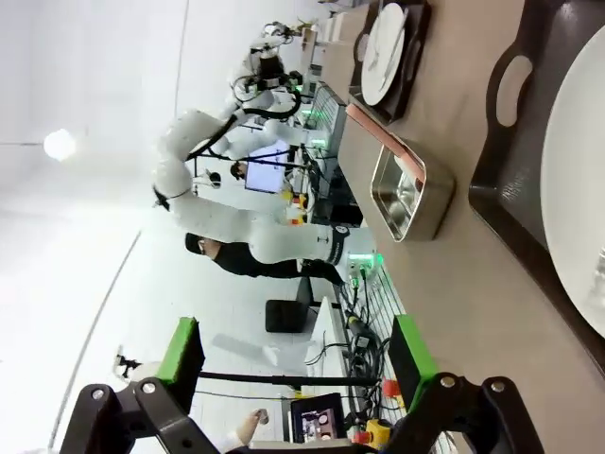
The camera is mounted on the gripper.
### Is the spot at (330, 305) farther from the camera than the tray at (510, 189), or is it the other way around?
spot at (330, 305)

### Distance, the tray at (510, 189) to the spot at (115, 223)? In feet, please.
15

### Say the depth of the spot at (305, 299). In feet, please.
11

### How far is the spot at (115, 223) from where the picture was taken? In feet, please.
13

### How far does the camera sit from the spot at (61, 147)? In feet, please.
10

### Let me know the depth of the spot at (146, 286). In feet, please.
11

